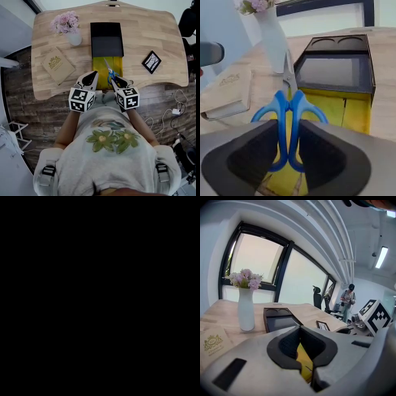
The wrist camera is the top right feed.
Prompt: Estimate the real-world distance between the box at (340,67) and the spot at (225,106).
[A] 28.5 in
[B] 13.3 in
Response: [B]

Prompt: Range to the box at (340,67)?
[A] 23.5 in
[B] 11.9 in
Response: [B]

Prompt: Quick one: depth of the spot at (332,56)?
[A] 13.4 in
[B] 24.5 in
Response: [A]

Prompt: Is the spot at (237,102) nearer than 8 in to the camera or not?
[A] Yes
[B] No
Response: [B]

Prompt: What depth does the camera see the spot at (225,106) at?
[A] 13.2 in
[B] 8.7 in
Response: [A]

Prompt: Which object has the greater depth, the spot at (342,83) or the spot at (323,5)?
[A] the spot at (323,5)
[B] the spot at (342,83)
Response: [A]

